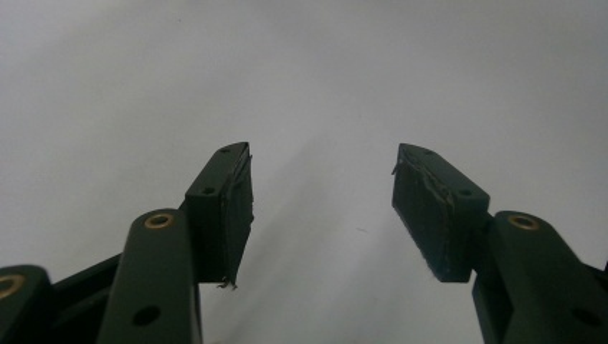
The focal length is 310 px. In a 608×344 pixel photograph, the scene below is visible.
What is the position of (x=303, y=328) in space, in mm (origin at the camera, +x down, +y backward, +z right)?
(68, -134, 0)

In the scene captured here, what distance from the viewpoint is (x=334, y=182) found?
0.531ft

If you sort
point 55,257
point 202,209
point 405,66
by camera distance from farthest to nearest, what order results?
point 405,66
point 55,257
point 202,209

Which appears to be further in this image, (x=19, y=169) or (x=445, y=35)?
(x=445, y=35)

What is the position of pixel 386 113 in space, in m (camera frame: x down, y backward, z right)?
(-0.034, -0.182, 0.048)

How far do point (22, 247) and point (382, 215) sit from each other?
16.4 centimetres

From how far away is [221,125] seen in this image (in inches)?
6.61

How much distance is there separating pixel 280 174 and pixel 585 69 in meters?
0.23

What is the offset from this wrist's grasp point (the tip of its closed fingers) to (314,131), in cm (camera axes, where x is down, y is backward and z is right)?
(-1.8, -6.5, 0.1)

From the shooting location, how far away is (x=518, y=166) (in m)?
0.18

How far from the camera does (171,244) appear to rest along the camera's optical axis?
0.07 meters

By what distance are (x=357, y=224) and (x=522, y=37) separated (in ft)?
0.62

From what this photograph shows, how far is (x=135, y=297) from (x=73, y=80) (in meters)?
0.17

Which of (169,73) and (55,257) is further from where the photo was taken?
(169,73)

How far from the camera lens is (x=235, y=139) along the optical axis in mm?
165

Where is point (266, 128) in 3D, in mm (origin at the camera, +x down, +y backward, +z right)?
(-24, -170, -21)

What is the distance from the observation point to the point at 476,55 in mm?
209

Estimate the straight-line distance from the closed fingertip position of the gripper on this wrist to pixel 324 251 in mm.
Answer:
58

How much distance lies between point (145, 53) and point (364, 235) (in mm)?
161

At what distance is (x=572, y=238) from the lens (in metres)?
0.17

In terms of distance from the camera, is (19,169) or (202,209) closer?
(202,209)

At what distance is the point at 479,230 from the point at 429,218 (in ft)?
0.04

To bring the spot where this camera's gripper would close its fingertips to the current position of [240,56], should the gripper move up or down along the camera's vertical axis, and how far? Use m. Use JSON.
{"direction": "up", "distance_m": 0.065}

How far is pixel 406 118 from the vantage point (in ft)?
0.60

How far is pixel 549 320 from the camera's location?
1.87 inches

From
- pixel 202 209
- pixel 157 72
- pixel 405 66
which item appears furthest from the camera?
pixel 405 66

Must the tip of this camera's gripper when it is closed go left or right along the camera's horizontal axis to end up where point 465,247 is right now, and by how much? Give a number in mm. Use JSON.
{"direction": "right", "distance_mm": 35}
